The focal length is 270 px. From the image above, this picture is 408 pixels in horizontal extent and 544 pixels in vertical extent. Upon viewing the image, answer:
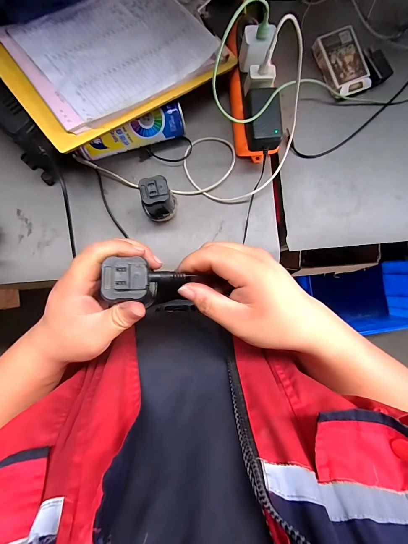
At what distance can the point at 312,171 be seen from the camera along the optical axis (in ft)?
1.481

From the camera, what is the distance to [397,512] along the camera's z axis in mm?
169

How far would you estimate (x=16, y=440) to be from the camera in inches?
8.65

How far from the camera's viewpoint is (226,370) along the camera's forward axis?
0.286 meters

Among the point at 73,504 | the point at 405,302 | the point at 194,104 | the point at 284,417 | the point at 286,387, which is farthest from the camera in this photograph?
the point at 405,302

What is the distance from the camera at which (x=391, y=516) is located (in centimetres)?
16.7

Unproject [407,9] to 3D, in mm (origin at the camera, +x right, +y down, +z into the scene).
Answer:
(342, -440, 452)

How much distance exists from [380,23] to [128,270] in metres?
0.604

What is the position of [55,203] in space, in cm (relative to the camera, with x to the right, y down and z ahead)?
(-23.9, -11.0, 43.4)

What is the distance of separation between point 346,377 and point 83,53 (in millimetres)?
508

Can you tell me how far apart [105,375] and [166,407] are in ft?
0.218

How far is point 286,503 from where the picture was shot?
0.555 feet

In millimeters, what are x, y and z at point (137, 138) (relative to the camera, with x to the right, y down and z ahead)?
(-101, -201, 407)

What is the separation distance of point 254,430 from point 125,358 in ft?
0.495

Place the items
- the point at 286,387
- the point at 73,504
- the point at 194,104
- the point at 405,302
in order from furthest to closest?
1. the point at 405,302
2. the point at 194,104
3. the point at 286,387
4. the point at 73,504

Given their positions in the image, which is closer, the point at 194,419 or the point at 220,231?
the point at 194,419

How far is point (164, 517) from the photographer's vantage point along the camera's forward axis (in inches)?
6.70

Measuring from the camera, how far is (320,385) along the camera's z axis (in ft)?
0.846

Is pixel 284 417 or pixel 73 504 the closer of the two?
pixel 73 504

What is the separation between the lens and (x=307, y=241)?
17.49 inches

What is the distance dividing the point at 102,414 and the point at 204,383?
10.0 centimetres

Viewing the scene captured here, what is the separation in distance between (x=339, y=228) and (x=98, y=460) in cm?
44.5

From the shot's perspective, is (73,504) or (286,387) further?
(286,387)
